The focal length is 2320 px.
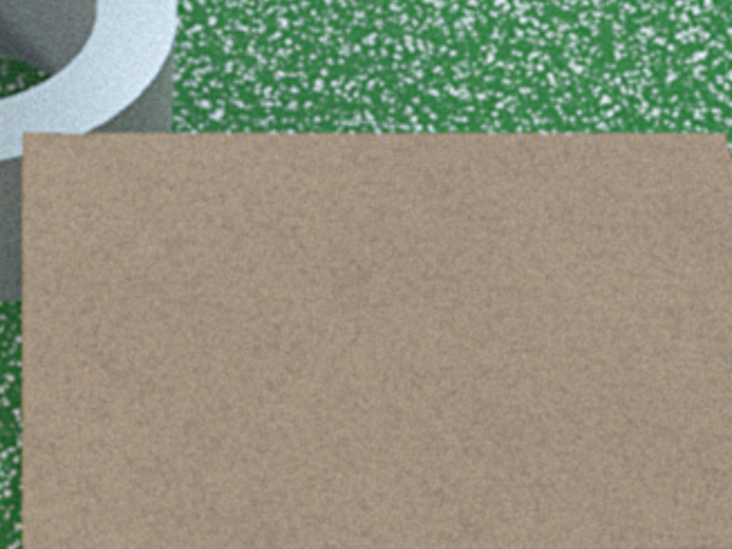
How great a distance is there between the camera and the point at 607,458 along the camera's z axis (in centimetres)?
45.0

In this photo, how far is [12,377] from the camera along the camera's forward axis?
556mm

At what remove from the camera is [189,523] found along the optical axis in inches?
16.91

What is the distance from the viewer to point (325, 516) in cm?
43.4

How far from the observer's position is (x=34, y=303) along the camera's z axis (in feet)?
1.521

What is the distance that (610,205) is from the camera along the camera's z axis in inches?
19.65

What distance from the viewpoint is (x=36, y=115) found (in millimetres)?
550
